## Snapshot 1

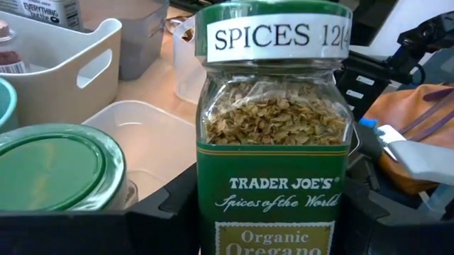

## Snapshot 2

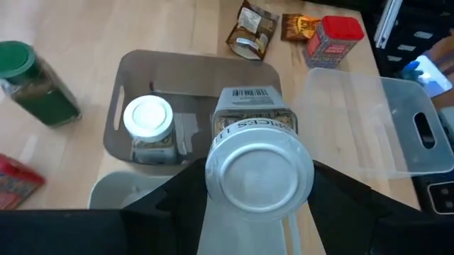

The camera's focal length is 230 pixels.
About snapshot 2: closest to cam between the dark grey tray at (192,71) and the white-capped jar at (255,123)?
Between the dark grey tray at (192,71) and the white-capped jar at (255,123), the one closer to the camera is the white-capped jar.
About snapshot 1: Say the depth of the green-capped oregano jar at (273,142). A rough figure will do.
The image puts the green-capped oregano jar at (273,142) at a depth of 62 millimeters.
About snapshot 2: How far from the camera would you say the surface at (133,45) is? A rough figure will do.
Relative to the camera, the surface at (133,45) sits at a depth of 383 millimeters.
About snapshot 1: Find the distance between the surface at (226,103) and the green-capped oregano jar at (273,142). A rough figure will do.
The segment joining the surface at (226,103) and the green-capped oregano jar at (273,142) has a length of 17 millimeters.
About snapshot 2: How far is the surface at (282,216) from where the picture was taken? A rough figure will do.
The z-distance from the camera to the surface at (282,216) is 99 millimeters.
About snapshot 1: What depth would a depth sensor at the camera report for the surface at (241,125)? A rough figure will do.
The z-distance from the camera to the surface at (241,125) is 62 millimeters.
